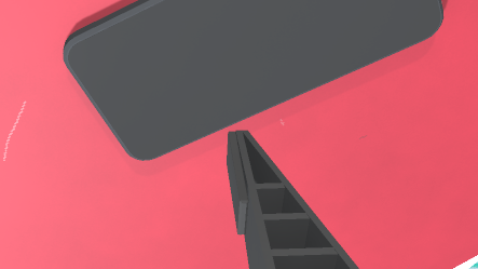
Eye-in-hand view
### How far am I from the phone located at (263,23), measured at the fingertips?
Measured from the fingertips, the phone located at (263,23) is 4.3 inches away.

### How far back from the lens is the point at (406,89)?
From where the picture was taken, the point at (406,89) is about 10.2 inches away.

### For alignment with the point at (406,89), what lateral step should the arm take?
To be in line with the point at (406,89), the fingertips should slide 5.1 inches right.

